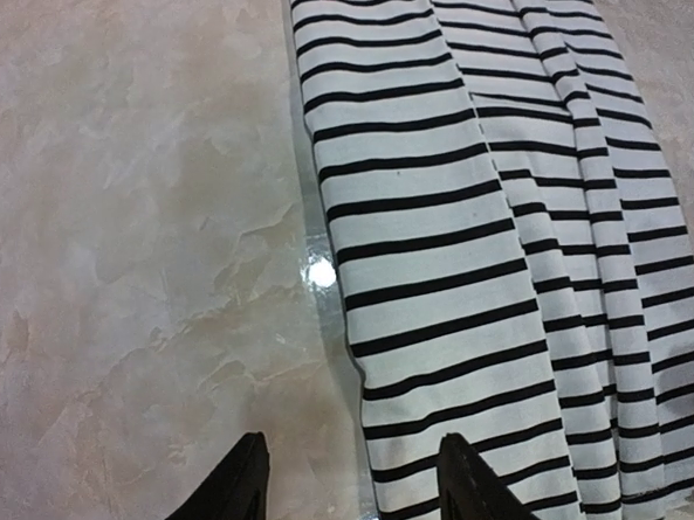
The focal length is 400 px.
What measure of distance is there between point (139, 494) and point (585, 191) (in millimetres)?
262

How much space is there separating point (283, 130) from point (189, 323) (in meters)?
0.097

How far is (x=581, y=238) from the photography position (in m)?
0.180

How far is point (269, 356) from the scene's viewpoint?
0.156m

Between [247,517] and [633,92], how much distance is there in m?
0.303

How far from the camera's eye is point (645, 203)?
0.187 metres

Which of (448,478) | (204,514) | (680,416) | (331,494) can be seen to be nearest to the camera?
(204,514)

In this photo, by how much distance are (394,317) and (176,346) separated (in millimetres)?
90

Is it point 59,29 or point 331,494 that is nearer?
point 331,494

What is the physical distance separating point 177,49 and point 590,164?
0.234 m

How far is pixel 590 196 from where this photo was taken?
0.596ft

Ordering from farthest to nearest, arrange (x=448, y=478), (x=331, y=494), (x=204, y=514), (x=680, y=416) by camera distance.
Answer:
(x=680, y=416) → (x=331, y=494) → (x=448, y=478) → (x=204, y=514)

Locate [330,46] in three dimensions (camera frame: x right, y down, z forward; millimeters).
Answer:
(-8, -106, 178)

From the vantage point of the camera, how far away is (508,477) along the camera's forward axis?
14.7 cm

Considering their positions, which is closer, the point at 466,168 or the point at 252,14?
the point at 466,168

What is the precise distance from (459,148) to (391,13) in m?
0.095

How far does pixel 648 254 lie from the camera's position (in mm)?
181

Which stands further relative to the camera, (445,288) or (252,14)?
(252,14)

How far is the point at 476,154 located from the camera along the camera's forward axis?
0.171 meters

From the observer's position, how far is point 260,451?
0.088 metres

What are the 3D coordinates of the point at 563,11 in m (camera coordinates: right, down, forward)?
(0.157, -0.180, 0.219)

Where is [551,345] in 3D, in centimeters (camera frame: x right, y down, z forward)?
(9.3, 3.9, 16.2)

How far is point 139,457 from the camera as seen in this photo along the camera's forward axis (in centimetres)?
14.0
